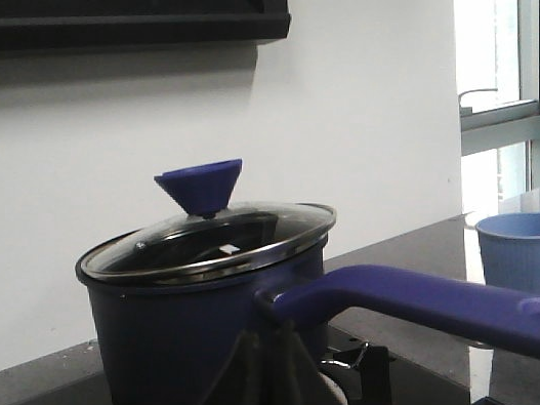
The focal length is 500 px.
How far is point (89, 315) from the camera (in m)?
0.561
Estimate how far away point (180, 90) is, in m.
0.585
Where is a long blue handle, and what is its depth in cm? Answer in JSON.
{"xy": [431, 306], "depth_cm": 20.7}
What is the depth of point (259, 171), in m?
0.660
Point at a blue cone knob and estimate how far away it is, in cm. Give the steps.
Location: (201, 185)
Edge pixels: (197, 166), (206, 216)
Size in the image = √((206 − 197)² + (216 − 166)²) = 51 px
Real size ≈ 3.3 cm
Depth = focal length × real size ÷ size in the image = 500 × 3.3 ÷ 51 = 32.4 cm
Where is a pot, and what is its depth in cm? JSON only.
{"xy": [187, 319], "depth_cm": 27.1}
